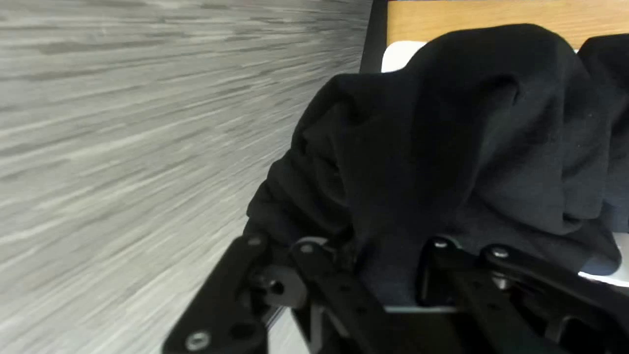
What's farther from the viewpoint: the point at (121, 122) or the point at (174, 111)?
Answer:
the point at (174, 111)
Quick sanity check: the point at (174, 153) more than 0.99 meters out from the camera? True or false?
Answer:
false
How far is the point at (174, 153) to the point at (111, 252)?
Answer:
~0.157 meters
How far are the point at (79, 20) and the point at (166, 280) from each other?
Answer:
~0.413 meters
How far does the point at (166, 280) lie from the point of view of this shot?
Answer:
~0.606 meters
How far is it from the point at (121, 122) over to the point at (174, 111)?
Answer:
~0.082 meters
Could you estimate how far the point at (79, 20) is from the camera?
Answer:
~0.350 meters
